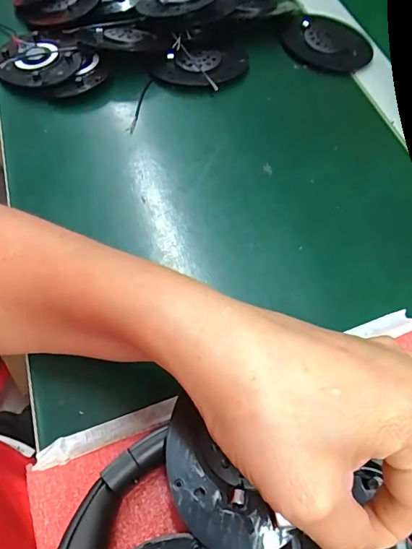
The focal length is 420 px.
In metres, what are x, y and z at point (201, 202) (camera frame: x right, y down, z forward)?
(-0.003, -0.051, 0.300)

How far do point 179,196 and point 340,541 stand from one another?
0.226 m

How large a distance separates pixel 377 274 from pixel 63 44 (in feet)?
1.036

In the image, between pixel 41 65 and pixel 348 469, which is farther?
pixel 41 65

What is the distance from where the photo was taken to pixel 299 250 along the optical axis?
0.282 meters

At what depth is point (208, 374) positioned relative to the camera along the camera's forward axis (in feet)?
0.464

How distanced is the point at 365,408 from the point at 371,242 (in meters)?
0.178

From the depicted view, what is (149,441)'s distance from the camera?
19.2cm

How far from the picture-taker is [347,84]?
366 millimetres

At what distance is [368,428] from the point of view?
0.438 ft

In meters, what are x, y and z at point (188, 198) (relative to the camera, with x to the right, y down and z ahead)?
(-0.013, -0.055, 0.302)

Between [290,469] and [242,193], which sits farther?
[242,193]

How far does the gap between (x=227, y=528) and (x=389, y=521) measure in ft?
0.207

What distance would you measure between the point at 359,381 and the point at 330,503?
1.54 inches

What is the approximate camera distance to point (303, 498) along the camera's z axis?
13.1 centimetres

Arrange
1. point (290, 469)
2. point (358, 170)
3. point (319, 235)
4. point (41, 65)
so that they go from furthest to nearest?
point (41, 65)
point (358, 170)
point (319, 235)
point (290, 469)

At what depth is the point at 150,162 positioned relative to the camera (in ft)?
1.040

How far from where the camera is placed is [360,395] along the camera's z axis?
13.6 cm

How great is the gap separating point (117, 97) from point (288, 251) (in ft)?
0.641

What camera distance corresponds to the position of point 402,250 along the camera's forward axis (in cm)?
28.5

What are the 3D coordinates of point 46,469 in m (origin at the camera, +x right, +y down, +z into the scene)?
(-0.079, 0.097, 0.208)

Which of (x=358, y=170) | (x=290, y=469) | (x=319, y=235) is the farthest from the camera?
(x=358, y=170)

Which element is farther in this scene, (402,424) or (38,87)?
(38,87)
